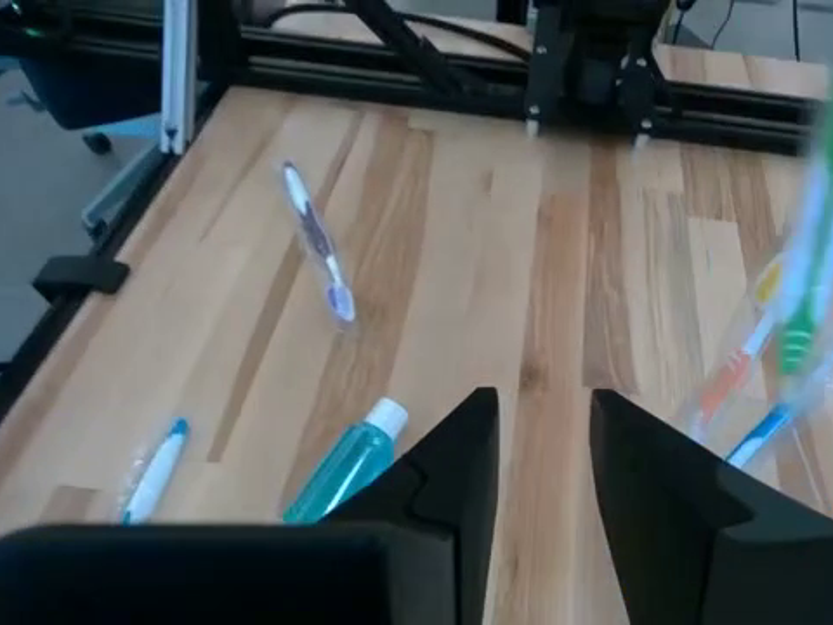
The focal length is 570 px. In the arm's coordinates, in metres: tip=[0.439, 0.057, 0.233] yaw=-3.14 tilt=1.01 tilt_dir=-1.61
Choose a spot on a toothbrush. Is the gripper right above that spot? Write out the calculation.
Toothbrush: at (314, 240)
Where the gripper would land: (483, 624)
Gap right in the picture: about -0.138 m
Gap up in the picture: about 0.265 m
Picture right, in the arm's axes = (cos(yaw), sin(yaw)) = (cos(-3.14), sin(-3.14)) = (-1.000, -0.002)
Picture up, in the arm's axes = (-sin(yaw), cos(yaw)) = (0.002, -1.000)
Move = gap right * picture right + gap up * picture up = -0.138 * (-1.000, -0.002) + 0.265 * (0.002, -1.000) = (0.139, -0.265) m
New position = tip + move = (0.439, 0.057) + (0.139, -0.265) = (0.578, -0.208) m
Distance to move = sqrt(0.139^2 + (-0.265)^2) = 0.299 m
Lined up (within 0.02 m)? 0.299 >= 0.02, so no
